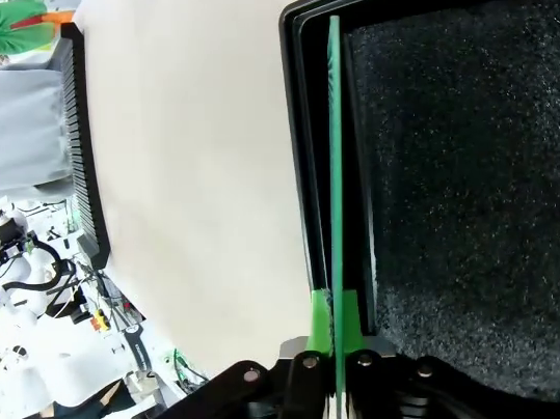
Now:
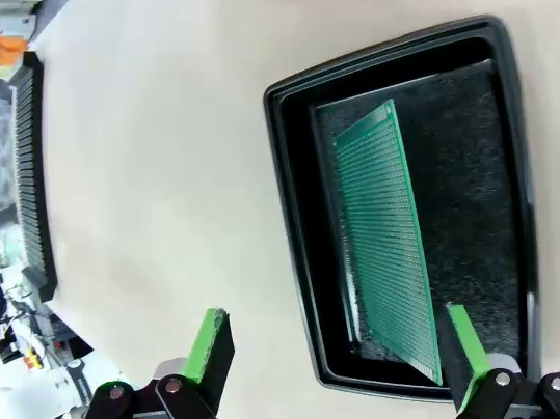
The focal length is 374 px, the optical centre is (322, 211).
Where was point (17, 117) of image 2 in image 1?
[64, 88]
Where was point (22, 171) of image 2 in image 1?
[72, 141]
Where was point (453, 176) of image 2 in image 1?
[536, 144]
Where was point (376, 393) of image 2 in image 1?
hidden
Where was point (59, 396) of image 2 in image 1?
[115, 362]
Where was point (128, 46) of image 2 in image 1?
[154, 3]
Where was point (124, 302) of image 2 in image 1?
[167, 274]
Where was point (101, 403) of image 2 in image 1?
on the gripper
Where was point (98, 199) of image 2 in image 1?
[138, 167]
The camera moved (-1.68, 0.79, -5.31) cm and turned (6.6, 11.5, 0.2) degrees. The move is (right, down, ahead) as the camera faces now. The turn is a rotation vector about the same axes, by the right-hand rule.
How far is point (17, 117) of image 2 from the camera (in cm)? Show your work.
Match in image 1: (64, 88)
Lens distortion: too large to triangulate
Depth by eye: about 60.3 cm
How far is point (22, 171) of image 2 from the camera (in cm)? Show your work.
Match in image 1: (72, 141)
Lens distortion: too large to triangulate
Depth by eye: about 60.3 cm
